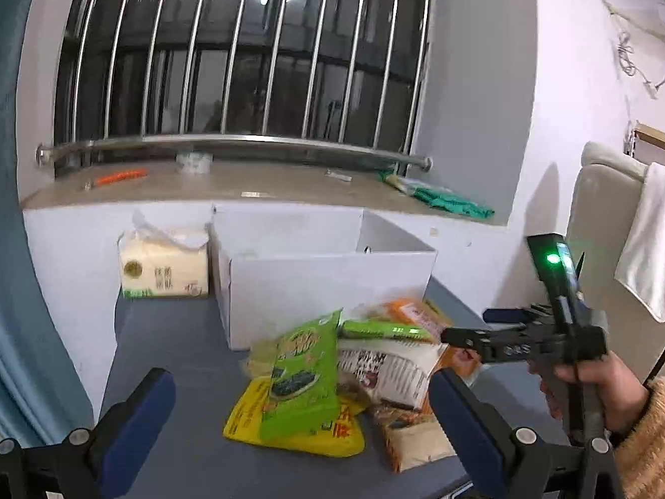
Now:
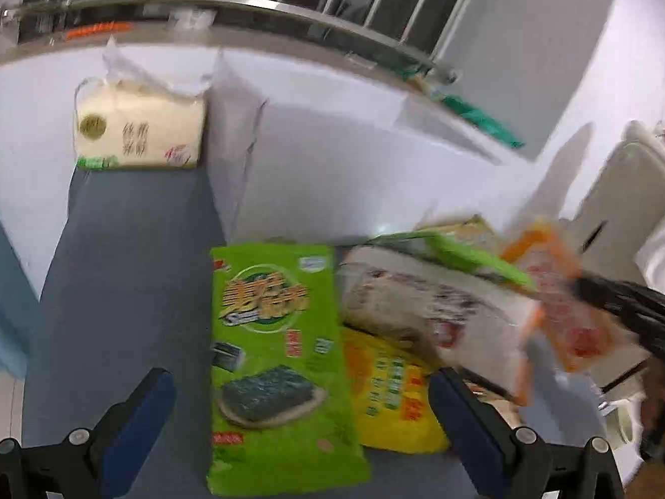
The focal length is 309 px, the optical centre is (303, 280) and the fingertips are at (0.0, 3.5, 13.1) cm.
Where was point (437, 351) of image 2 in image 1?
[366, 391]
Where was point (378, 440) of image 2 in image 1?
[316, 450]
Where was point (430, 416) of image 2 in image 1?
[357, 432]
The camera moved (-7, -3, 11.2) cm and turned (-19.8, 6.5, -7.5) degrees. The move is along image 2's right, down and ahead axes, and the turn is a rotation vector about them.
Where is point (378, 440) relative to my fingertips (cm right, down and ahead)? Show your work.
Same point in image 1: (316, 450)
Lens distortion: too large to triangulate
Depth ≈ 14.3 cm
Right of the camera ≈ 3.9 cm
Down from the camera ≈ 8.4 cm
Offset = (right, down, depth) - fingertips = (3.9, 8.4, 14.3) - (0.0, 3.5, 13.1) = (3.9, 4.9, 1.2) cm
Between the fingers? no
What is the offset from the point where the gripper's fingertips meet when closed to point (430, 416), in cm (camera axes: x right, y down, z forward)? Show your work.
Same point in image 1: (357, 432)
Lens distortion: too large to triangulate
Depth ≈ 15.3 cm
Right of the camera ≈ 7.2 cm
Down from the camera ≈ 7.7 cm
Offset = (right, down, depth) - fingertips = (7.2, 7.7, 15.3) - (0.0, 3.5, 13.1) = (7.2, 4.2, 2.2) cm
Between the fingers? no
